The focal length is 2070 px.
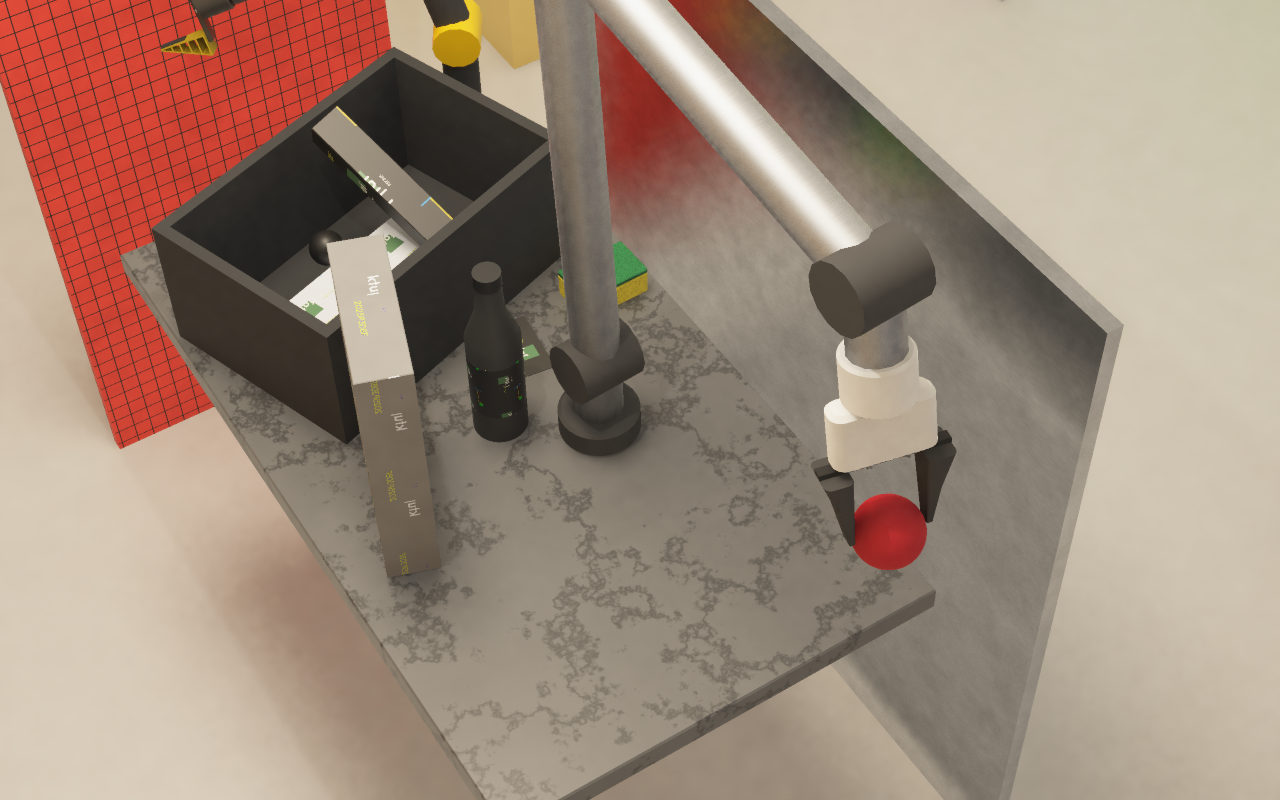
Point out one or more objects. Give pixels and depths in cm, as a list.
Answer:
- ball [889, 531]: 176.8 cm

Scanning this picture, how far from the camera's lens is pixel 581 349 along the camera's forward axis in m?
2.121

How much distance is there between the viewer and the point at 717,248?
2.591m

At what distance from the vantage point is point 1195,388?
3171 mm

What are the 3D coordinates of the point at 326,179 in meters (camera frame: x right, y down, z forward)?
(-0.363, -0.255, 2.399)

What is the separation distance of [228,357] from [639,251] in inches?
28.02

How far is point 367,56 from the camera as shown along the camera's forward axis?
288.0 cm

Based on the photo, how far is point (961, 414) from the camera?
87.67 inches

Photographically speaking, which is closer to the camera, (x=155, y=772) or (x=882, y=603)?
(x=882, y=603)

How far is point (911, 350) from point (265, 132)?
1446 millimetres

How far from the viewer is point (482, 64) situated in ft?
12.115

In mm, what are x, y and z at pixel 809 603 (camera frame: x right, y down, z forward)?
(171, 205, 2089)

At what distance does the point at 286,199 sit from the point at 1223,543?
145.5 cm

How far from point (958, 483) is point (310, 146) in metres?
0.821

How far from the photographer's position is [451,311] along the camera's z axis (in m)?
2.276

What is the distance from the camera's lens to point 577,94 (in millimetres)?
1882

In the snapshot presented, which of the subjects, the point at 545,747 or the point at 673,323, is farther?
the point at 673,323

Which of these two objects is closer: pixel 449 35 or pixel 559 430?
pixel 559 430
